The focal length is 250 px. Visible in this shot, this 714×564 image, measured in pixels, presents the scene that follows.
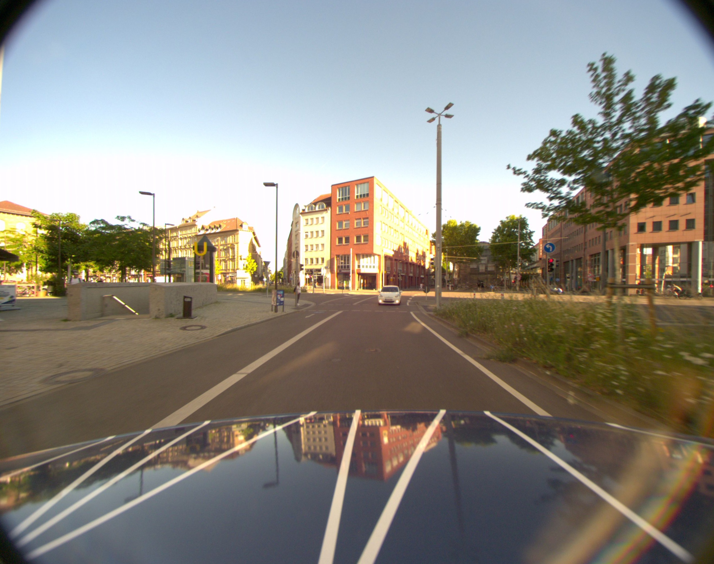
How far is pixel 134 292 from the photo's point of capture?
12.2m

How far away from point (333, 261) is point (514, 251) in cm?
3968

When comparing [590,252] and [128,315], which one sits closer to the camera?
[128,315]

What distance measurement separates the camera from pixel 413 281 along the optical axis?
77799 mm

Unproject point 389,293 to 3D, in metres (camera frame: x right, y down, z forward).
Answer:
(2.39, 0.72, 19.59)

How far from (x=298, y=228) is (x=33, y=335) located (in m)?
53.3

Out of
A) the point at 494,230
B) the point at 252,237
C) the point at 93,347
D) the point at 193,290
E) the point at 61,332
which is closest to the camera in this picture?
the point at 93,347

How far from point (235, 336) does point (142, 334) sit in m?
2.69

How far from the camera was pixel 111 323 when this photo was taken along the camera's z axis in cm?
921

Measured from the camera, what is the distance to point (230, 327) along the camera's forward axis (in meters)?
9.58

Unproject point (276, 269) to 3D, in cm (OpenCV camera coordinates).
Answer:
(-447, -85, 1368)

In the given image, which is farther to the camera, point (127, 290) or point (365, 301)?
point (365, 301)

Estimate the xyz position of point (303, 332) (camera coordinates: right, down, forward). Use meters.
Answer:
(-2.00, 1.71, 9.08)

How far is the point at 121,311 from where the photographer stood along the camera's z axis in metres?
11.3

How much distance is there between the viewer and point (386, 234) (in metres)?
54.8

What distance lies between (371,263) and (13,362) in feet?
157

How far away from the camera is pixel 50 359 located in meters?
5.54

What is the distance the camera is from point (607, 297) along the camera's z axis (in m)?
4.69

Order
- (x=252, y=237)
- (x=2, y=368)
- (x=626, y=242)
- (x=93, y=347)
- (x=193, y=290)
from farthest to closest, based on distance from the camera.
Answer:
(x=252, y=237) > (x=626, y=242) > (x=193, y=290) > (x=93, y=347) > (x=2, y=368)

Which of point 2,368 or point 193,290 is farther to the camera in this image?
point 193,290

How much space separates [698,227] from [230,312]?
5118 cm

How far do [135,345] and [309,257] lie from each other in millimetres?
49849

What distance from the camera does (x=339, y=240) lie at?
5431cm
